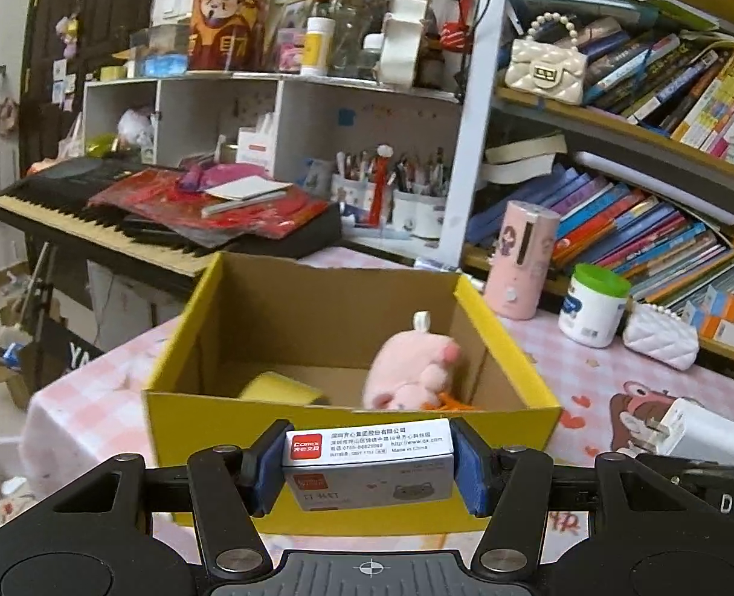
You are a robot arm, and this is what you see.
The camera sees point [634, 520] at a depth of 0.061m.
Measured from the camera, the closer of point [433, 525] and the keyboard near [130, 217] is point [433, 525].
The extra depth of point [162, 144] over point [467, 210] is 0.342m.
The distance from the camera to point [174, 518] is 0.259m.
As the crow flies, the keyboard near [130, 217] to point [162, 144] is 0.487m.
In camera coordinates, point [600, 330] has a depth of 0.588m.
In this image, the depth of point [188, 209] is roughly 0.711m.
The estimated distance from point [634, 520] to point [174, 518] is 0.288m.
